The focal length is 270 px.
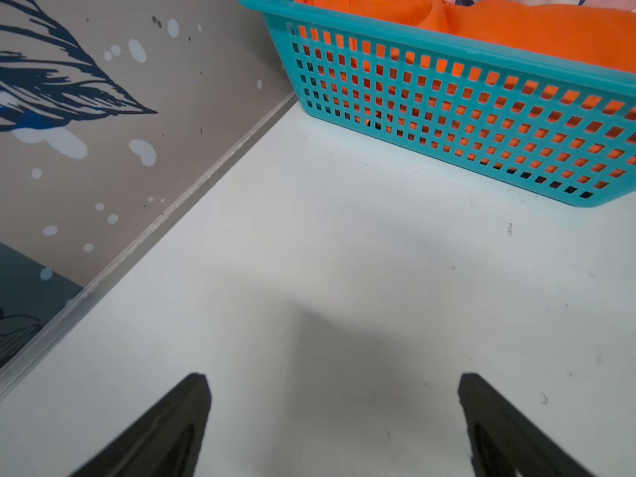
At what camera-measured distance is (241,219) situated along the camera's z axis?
225 mm

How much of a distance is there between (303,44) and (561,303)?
258 millimetres

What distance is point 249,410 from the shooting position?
155 mm

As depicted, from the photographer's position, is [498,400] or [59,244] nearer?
[498,400]

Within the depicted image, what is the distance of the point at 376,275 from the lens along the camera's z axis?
0.189 meters

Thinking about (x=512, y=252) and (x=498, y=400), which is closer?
(x=498, y=400)

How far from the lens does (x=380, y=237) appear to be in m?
0.205

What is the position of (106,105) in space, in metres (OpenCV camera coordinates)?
(-0.164, -0.098, 0.219)

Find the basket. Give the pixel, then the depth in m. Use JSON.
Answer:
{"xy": [454, 115], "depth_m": 0.189}

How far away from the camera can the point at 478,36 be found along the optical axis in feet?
0.632

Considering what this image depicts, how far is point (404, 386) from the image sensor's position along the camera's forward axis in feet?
0.501

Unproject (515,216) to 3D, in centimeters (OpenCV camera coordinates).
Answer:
(16.0, -1.7, 20.3)

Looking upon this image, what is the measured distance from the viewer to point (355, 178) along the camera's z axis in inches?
9.35

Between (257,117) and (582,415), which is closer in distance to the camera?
(582,415)

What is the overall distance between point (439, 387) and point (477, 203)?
0.456ft

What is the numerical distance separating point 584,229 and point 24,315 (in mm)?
428

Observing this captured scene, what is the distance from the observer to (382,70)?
0.197m

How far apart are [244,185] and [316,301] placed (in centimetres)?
12.4
